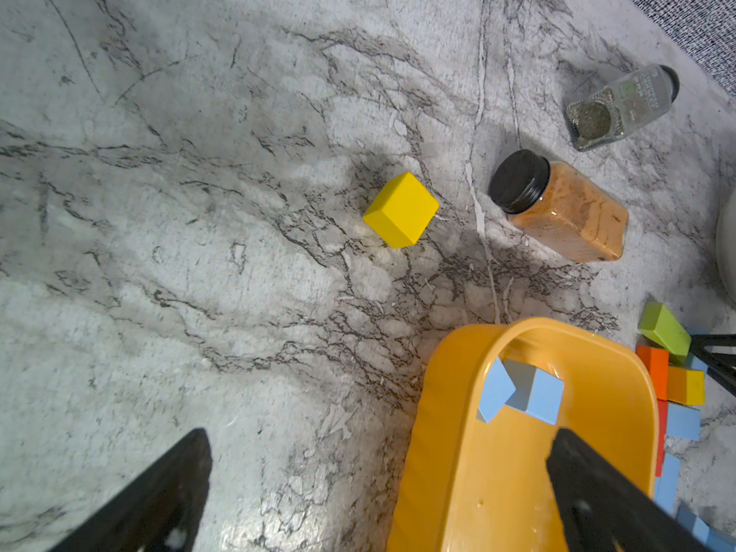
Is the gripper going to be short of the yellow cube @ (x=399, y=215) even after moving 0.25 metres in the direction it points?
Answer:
No
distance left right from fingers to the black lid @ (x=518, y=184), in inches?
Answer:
3.9 inches right
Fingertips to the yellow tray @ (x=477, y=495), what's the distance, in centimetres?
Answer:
19.4 centimetres
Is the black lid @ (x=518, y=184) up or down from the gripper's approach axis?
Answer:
Up
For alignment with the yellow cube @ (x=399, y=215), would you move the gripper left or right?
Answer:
Right
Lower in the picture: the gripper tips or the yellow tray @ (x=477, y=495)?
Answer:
The yellow tray @ (x=477, y=495)
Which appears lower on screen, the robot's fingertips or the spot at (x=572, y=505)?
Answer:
The spot at (x=572, y=505)
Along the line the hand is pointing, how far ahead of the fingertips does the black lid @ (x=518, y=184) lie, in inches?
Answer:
6.5 inches
